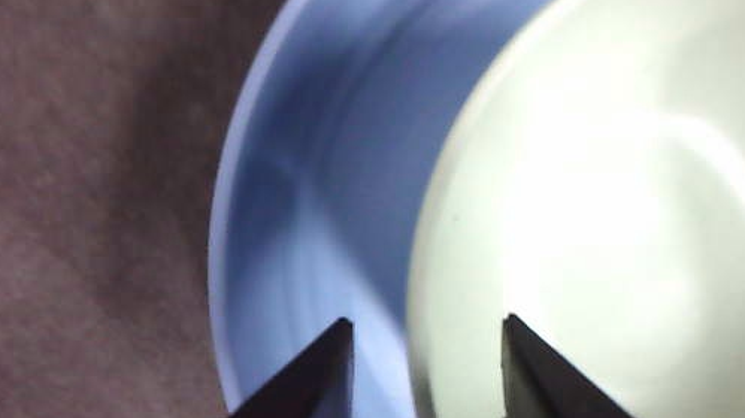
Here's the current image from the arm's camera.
I need to line up with the blue plate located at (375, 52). How far sideways?
1.4 cm left.
Tell me the up/down offset of the blue plate relative to the end effector's line of sight in the wrist image.
1: 4.2 cm down
2: 4.2 cm up
2: 4.2 cm up
Forward gap along the approach axis between gripper tips and the blue plate?
1: 2.7 cm
2: 5.2 cm
2: 5.2 cm
